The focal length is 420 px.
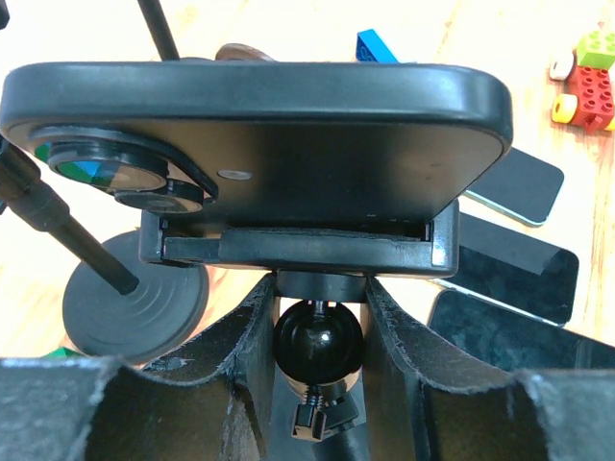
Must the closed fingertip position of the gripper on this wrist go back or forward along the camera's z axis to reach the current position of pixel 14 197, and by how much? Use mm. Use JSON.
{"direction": "forward", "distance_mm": 60}

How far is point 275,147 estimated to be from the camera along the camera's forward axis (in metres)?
0.071

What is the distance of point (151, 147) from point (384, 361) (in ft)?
0.182

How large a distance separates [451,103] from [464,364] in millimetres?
44

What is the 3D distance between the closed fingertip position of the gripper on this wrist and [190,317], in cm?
19.9

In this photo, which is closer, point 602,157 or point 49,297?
point 49,297

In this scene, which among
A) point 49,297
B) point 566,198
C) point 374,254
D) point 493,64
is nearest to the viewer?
point 374,254

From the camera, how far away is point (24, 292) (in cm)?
35.0

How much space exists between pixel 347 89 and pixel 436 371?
0.048 meters

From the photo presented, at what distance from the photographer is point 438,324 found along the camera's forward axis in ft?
1.029

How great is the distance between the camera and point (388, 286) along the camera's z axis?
33.6cm

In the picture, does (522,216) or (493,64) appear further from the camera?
(493,64)

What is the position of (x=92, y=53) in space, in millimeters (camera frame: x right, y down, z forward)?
(-250, -207, 494)

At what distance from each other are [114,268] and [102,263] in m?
0.013

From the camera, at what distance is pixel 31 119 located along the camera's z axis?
0.068 metres

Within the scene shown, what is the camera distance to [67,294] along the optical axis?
0.328m

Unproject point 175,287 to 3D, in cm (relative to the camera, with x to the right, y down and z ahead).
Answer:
(-10.2, 4.4, 32.7)

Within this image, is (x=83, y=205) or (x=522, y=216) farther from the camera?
(x=83, y=205)

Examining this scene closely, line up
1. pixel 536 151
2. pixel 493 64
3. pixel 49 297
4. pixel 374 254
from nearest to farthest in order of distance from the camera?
pixel 374 254 → pixel 49 297 → pixel 536 151 → pixel 493 64

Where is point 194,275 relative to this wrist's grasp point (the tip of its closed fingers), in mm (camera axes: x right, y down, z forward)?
(-94, 16, 183)

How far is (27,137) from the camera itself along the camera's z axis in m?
0.071

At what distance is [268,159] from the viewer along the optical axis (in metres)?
0.076

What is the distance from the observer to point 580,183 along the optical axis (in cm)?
37.8

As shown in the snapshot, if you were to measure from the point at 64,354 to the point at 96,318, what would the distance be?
1.31 inches

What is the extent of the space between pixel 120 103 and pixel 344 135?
0.036 meters

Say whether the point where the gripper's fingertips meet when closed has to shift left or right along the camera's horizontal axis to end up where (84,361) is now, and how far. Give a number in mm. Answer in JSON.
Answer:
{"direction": "left", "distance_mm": 25}

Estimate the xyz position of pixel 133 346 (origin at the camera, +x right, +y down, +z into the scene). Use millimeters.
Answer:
(-127, 85, 308)
